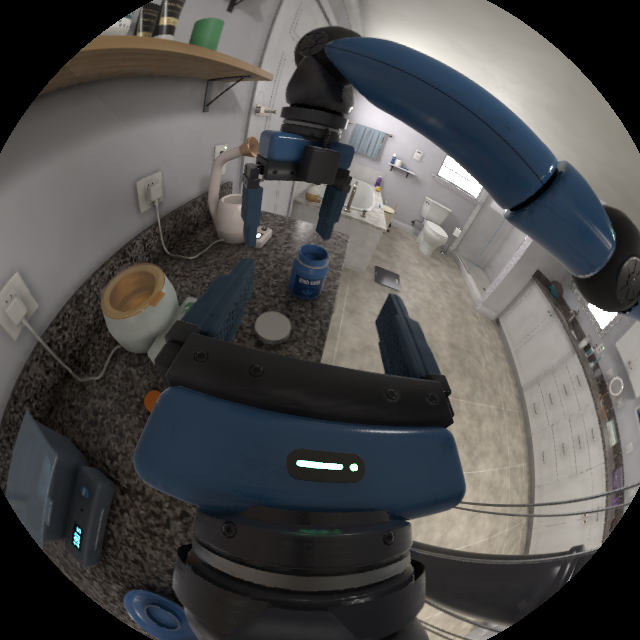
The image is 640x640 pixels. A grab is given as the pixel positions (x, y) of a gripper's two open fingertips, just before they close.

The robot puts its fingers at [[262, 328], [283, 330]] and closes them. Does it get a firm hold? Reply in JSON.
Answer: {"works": false, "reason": "too_narrow"}

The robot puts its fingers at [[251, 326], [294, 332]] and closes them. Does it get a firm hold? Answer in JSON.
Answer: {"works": true}

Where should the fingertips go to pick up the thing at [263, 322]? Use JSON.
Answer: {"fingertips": [[250, 326], [295, 332]]}

